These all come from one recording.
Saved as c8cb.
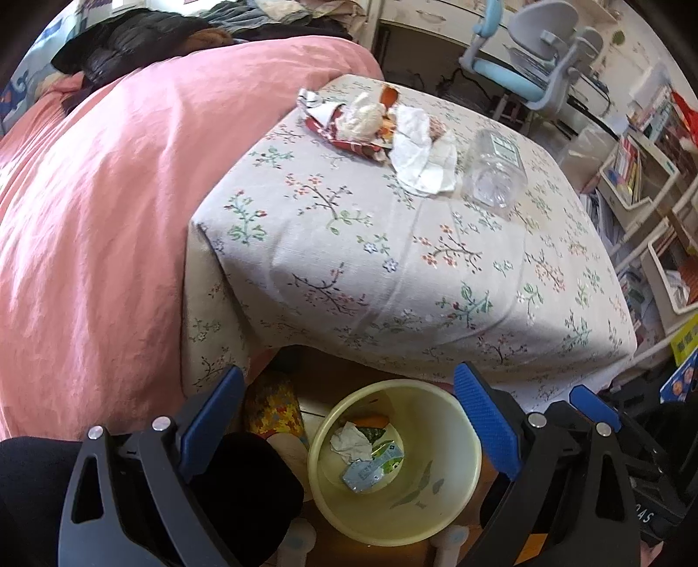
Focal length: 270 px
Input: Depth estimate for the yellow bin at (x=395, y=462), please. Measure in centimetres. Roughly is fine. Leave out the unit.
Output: 43
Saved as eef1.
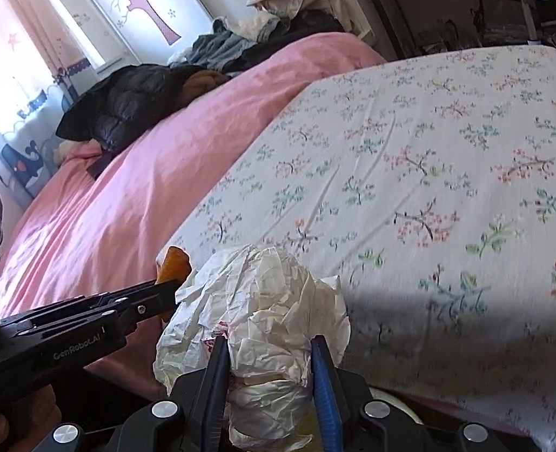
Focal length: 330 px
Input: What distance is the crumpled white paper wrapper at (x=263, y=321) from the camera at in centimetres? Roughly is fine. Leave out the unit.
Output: 11
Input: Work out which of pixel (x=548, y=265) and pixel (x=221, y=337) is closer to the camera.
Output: pixel (x=221, y=337)
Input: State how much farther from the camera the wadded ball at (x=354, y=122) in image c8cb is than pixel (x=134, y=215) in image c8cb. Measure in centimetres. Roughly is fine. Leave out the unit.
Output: 7
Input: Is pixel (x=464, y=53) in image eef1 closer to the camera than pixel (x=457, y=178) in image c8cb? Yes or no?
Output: no
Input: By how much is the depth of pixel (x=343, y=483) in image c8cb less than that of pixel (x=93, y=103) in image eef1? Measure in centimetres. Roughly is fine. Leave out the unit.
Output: 80
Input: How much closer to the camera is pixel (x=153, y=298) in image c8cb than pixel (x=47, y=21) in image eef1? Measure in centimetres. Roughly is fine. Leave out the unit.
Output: 102
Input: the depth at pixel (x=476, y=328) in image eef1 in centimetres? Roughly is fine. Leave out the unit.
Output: 17
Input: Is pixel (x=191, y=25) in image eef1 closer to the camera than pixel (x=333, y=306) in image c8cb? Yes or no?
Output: no
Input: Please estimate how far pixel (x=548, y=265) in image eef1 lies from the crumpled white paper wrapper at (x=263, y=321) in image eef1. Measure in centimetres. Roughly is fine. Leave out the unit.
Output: 17
